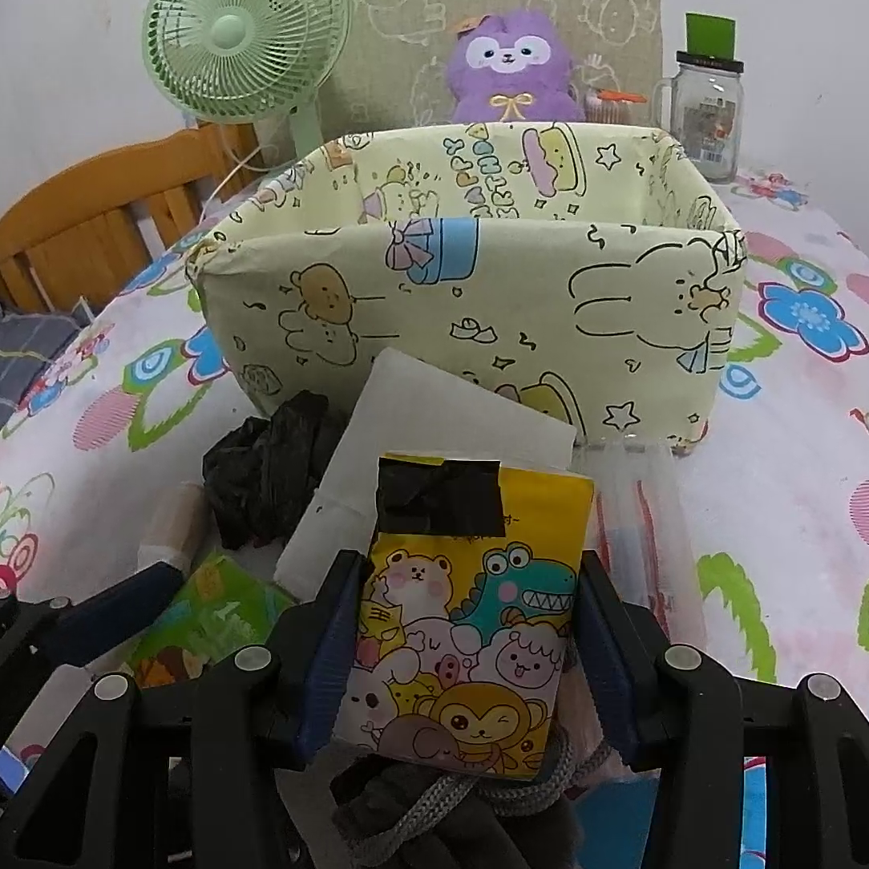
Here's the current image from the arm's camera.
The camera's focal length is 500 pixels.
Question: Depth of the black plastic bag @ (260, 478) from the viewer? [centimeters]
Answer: 16.9

